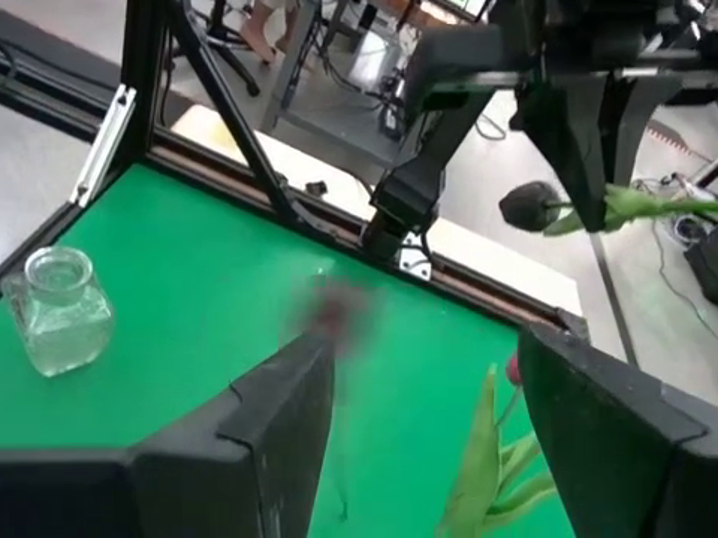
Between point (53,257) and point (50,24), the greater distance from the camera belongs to point (50,24).
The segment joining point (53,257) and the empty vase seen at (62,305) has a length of 39 mm.
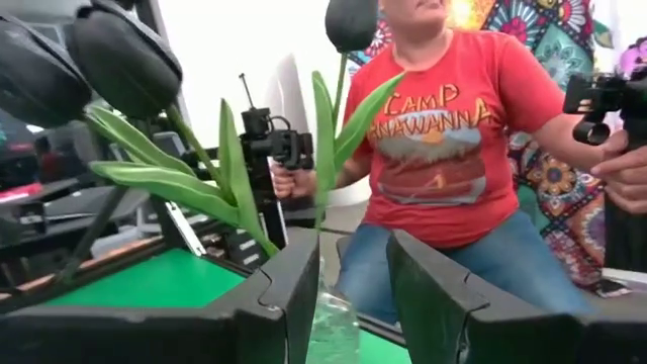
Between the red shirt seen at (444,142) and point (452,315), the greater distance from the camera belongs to the red shirt seen at (444,142).
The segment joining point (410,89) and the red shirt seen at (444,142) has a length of 132 mm.
